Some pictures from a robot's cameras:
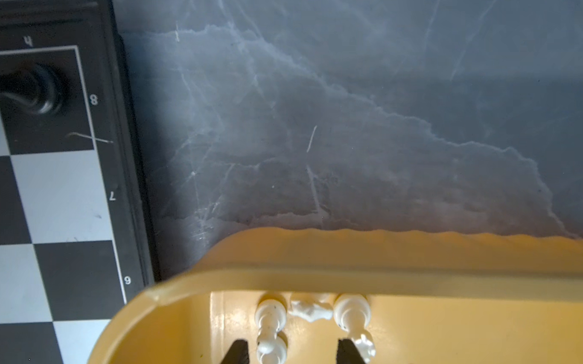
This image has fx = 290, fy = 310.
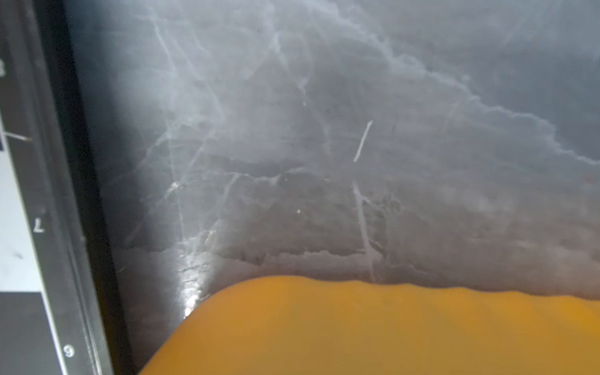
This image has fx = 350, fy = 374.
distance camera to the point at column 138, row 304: 11.9 centimeters.
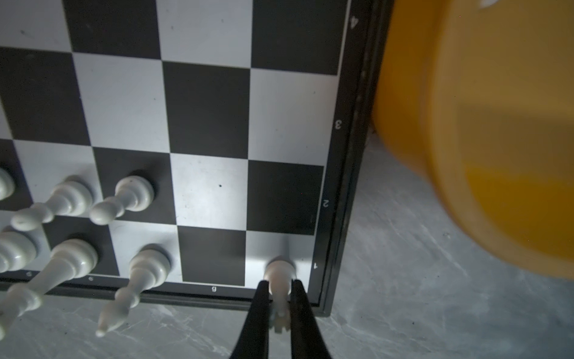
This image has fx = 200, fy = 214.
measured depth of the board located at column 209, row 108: 8.5 centimeters.
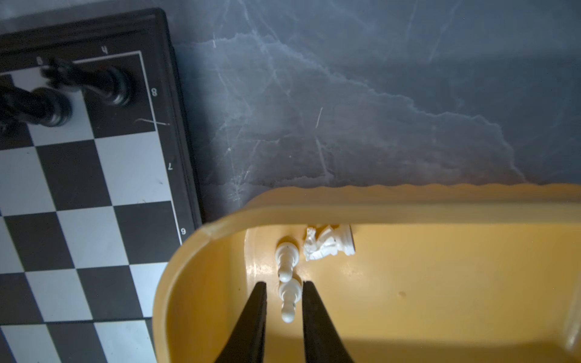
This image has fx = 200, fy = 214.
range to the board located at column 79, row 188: 11.5 centimeters.
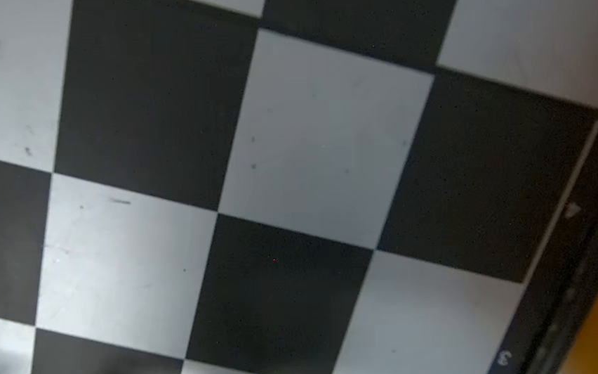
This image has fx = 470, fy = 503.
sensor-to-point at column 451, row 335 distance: 11.6 centimeters.
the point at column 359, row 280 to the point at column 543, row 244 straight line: 4.1 centimeters.
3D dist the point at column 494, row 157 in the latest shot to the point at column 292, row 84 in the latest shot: 4.5 centimeters.
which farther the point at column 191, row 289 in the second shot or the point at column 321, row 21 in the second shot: The point at column 191, row 289 in the second shot.
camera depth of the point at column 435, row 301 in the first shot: 13.8 centimeters.
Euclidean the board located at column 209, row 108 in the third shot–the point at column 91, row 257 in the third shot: 9.9 centimeters.
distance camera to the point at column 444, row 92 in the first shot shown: 12.5 centimeters.
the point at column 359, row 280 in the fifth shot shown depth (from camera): 10.9 centimeters.
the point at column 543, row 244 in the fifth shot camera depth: 11.3 centimeters.
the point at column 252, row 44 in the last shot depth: 9.3 centimeters.
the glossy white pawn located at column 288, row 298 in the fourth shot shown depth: 12.5 centimeters.
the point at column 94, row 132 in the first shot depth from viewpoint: 11.3 centimeters.
